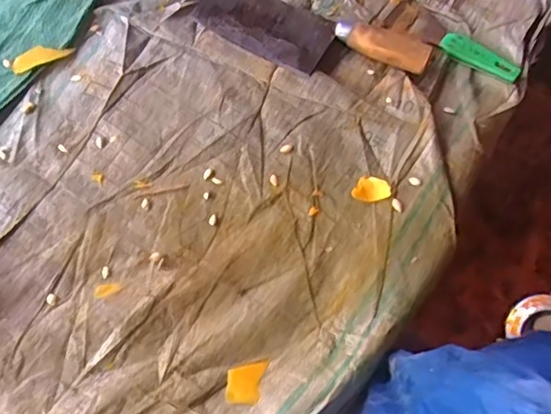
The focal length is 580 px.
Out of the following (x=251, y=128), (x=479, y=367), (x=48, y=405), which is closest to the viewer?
(x=479, y=367)

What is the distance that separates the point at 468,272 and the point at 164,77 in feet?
1.421

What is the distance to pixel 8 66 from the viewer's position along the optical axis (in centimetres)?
57.0

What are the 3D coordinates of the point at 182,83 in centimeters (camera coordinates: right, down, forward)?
(-9.3, -12.4, 57.7)

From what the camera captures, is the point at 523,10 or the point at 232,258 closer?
the point at 232,258

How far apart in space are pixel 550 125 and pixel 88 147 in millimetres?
554

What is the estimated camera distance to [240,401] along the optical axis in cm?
45.7

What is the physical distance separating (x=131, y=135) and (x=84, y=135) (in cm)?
4.5

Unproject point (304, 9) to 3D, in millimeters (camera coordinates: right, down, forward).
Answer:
(32, -217, 631)

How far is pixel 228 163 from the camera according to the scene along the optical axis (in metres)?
0.544

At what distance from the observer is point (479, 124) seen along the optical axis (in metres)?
0.564

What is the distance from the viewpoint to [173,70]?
1.917ft

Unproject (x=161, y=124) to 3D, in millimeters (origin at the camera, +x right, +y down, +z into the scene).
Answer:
(-110, -80, 555)

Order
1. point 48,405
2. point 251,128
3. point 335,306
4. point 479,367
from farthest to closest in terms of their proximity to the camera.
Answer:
1. point 251,128
2. point 335,306
3. point 48,405
4. point 479,367

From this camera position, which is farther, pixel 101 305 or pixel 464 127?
pixel 464 127

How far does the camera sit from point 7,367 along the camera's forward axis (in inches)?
17.97

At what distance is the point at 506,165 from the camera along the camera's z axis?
827 millimetres

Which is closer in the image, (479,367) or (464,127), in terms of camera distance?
(479,367)

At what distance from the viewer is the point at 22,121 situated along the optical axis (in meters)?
0.548

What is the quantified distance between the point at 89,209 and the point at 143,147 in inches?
3.05

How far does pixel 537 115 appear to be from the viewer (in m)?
0.736

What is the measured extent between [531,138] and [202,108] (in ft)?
1.495

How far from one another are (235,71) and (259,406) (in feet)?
1.041
